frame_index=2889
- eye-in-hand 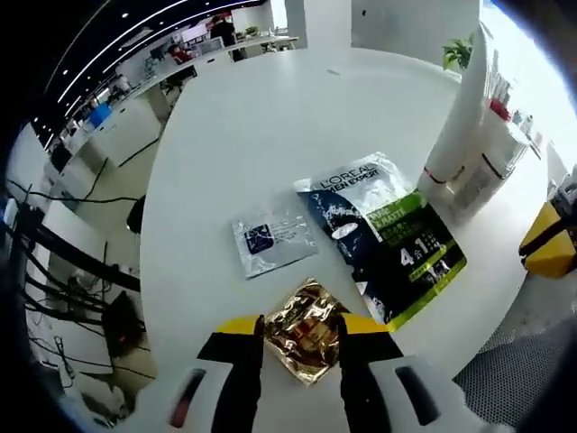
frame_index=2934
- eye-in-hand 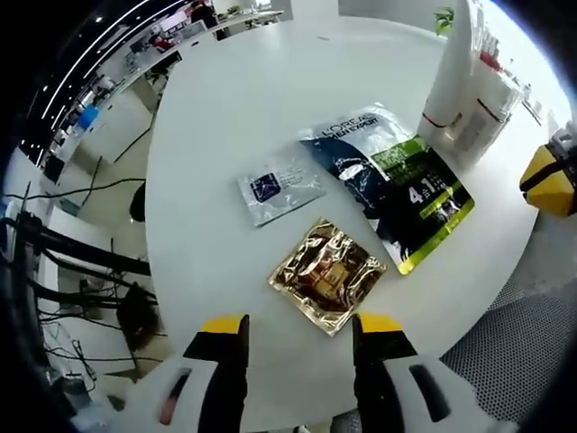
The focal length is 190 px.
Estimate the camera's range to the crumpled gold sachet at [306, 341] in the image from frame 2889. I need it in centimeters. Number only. 12.3
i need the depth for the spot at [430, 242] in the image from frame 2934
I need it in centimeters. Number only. 12.6
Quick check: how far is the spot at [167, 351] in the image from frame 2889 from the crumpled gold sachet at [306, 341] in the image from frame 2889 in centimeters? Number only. 13.2
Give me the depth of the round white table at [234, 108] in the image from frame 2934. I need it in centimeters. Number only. 21.4
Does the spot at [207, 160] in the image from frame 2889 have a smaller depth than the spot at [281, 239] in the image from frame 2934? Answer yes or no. No.
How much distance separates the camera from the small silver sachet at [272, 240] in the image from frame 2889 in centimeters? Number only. 16.3
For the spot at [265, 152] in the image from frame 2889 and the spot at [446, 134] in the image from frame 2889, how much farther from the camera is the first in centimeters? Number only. 11.5
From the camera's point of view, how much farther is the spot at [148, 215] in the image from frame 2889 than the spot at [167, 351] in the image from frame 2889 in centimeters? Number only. 7.6
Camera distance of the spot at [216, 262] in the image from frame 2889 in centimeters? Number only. 15.8
